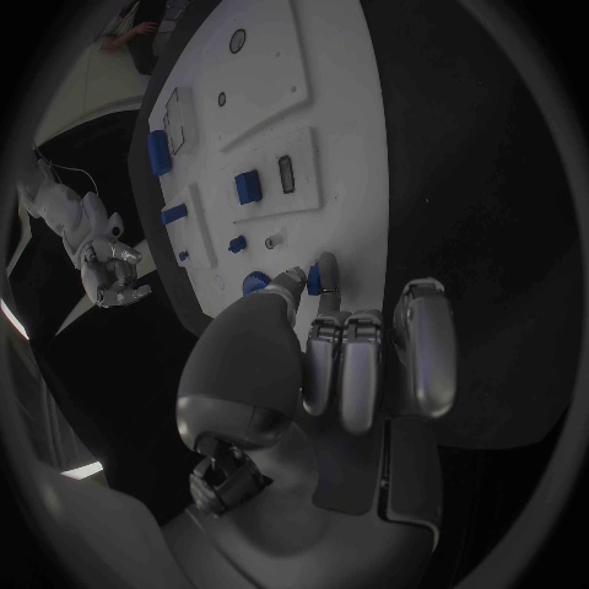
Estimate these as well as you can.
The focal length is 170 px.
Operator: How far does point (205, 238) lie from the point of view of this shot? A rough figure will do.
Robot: 225 millimeters
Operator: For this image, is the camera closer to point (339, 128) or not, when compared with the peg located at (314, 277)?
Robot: Yes
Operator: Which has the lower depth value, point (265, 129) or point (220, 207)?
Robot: Point (265, 129)
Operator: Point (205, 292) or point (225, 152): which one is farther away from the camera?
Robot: Point (205, 292)
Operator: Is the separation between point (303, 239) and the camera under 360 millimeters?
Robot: Yes
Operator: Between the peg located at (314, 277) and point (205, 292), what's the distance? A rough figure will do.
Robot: 283 millimeters
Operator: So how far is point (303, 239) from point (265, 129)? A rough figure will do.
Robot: 91 millimeters
